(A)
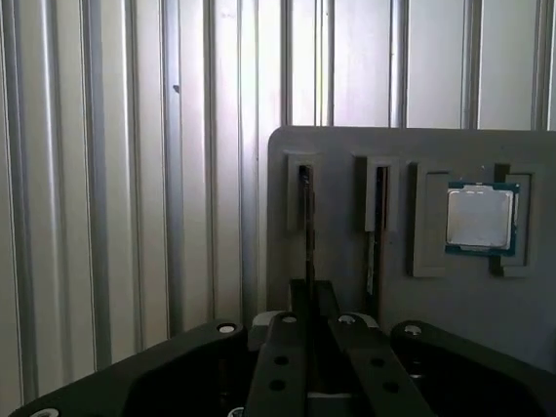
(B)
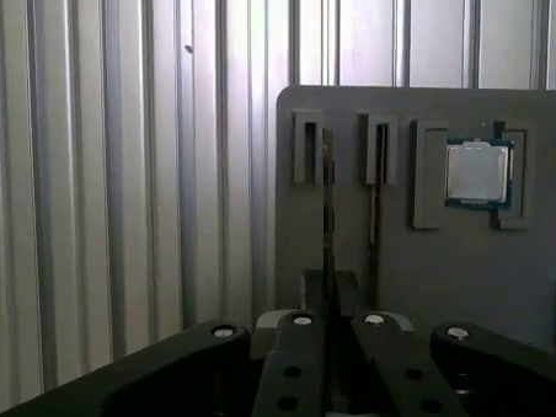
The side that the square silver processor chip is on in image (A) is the right.
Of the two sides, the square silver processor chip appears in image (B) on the right.
